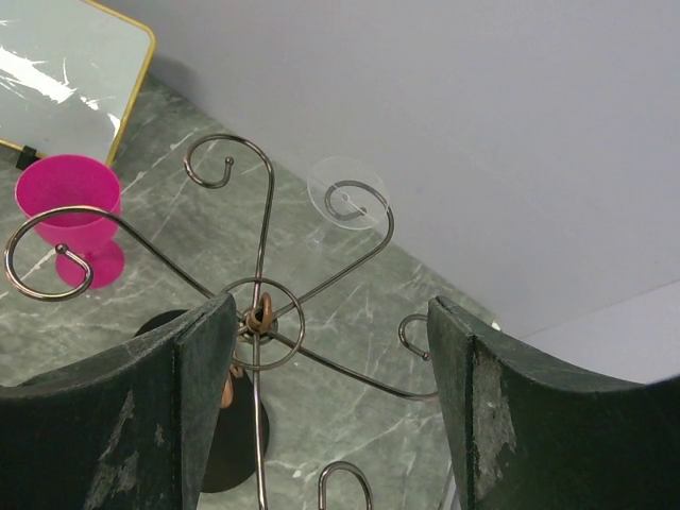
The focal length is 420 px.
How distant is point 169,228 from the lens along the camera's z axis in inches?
22.96

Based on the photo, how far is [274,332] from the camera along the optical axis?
0.805ft

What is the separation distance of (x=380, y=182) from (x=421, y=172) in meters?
0.071

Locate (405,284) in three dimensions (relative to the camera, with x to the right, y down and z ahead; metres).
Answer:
(0.095, 0.054, 0.697)

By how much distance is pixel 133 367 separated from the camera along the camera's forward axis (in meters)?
0.079

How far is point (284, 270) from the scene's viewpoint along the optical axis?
0.623 metres

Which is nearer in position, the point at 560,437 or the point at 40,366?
the point at 560,437

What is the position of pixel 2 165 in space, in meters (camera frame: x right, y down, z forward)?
(-0.446, -0.112, 0.534)

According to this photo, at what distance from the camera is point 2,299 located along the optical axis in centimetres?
47.1

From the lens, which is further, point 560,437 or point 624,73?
point 624,73

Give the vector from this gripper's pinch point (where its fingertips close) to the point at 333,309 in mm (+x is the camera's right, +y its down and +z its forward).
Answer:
(-19, 69, 476)

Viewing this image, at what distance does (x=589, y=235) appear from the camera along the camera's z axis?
53.0cm

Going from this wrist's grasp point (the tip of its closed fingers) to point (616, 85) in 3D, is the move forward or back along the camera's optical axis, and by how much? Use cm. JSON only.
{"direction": "forward", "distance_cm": 25.1}

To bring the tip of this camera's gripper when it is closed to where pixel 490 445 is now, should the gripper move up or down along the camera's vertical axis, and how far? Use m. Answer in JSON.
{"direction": "down", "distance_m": 0.025}

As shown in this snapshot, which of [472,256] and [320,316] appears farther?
[472,256]

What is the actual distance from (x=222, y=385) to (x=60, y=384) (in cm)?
7.0

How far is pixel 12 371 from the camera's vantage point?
1.461 feet

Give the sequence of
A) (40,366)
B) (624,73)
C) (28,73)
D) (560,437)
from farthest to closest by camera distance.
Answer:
(28,73)
(40,366)
(624,73)
(560,437)

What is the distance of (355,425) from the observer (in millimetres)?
562

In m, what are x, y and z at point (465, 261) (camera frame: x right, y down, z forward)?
(0.191, 0.016, 0.679)

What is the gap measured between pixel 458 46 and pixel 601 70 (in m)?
0.143

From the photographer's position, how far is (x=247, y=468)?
473mm

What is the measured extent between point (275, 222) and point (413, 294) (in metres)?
0.254

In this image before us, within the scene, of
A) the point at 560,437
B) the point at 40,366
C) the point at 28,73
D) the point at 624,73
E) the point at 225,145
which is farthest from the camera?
the point at 225,145

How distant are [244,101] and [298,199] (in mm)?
171

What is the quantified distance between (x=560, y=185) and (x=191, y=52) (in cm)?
54.7

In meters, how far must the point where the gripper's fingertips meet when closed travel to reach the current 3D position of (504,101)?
0.407
